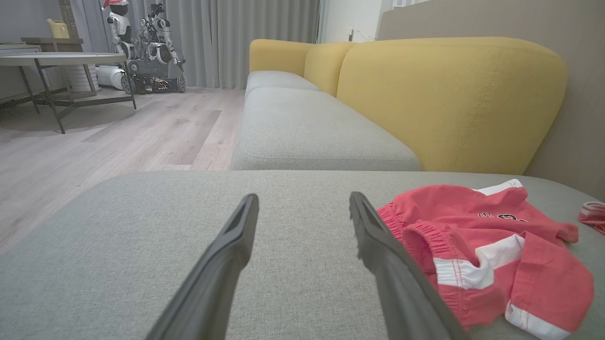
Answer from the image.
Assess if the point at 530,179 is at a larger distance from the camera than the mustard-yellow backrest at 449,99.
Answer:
no
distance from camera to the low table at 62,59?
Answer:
Roughly 134.2cm.
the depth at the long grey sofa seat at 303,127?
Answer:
Approximately 72.8cm.
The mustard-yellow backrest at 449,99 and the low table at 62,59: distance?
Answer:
roughly 209.7cm
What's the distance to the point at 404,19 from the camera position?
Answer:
The camera is 133.8cm from the point at 404,19.
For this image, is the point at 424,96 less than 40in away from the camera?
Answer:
yes
